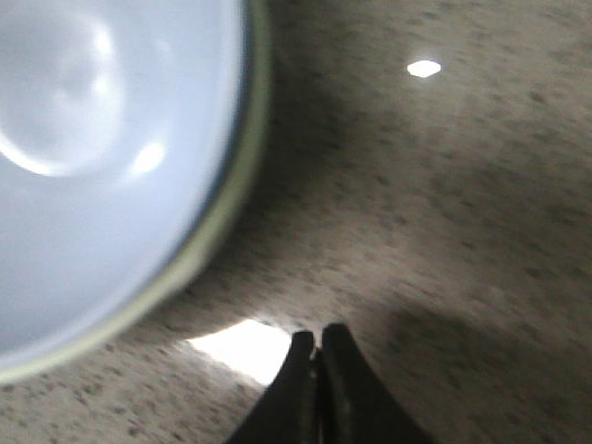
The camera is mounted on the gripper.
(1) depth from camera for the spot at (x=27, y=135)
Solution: Approximately 0.167 m.
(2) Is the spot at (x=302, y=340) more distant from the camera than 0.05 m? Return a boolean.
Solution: True
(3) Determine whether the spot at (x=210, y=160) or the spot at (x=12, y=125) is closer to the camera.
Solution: The spot at (x=210, y=160).
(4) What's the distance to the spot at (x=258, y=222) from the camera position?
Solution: Approximately 0.169 m.
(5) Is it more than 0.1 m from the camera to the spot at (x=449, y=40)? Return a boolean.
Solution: True
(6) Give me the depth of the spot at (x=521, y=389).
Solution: Approximately 0.148 m.
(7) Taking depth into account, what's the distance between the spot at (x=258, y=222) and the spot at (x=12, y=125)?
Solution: Approximately 0.077 m.
